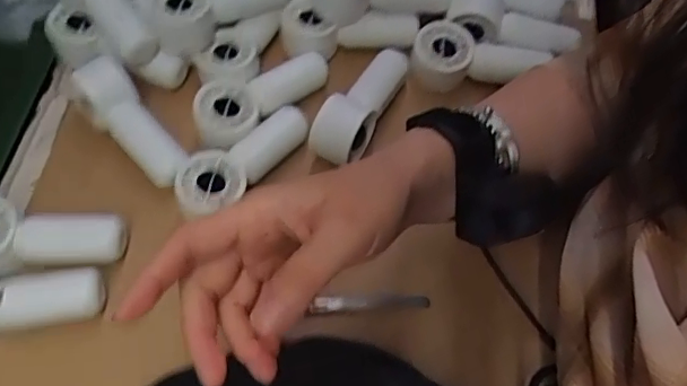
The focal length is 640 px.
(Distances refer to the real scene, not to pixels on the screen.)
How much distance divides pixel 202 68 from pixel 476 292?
254mm

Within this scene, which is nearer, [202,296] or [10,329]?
[202,296]

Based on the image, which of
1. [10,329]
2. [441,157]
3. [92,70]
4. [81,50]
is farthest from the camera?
[81,50]

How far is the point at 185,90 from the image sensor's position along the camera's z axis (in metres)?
0.509

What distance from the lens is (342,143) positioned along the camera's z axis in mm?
458

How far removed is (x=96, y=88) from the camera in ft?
1.469

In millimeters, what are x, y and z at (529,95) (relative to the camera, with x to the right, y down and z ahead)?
(117, -61, 405)

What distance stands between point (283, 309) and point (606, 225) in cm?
16.9

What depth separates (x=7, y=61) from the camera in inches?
21.99

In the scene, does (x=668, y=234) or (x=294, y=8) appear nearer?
(x=668, y=234)

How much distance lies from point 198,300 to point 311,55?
0.275m

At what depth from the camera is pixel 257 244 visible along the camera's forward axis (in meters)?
0.287

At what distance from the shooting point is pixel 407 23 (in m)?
0.528

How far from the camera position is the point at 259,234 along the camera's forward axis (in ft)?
0.924

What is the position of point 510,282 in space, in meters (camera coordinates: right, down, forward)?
(0.113, 0.061, 0.437)

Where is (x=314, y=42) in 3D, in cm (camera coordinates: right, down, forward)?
(-2.3, -12.0, 51.2)

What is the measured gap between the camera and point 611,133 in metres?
0.397

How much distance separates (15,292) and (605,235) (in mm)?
342

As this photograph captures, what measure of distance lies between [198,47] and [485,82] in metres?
0.229

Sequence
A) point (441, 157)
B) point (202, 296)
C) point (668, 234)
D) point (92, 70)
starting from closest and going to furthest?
point (668, 234) < point (202, 296) < point (441, 157) < point (92, 70)

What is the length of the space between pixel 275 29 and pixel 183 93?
92mm

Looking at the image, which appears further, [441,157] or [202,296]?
[441,157]

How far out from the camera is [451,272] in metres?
0.436
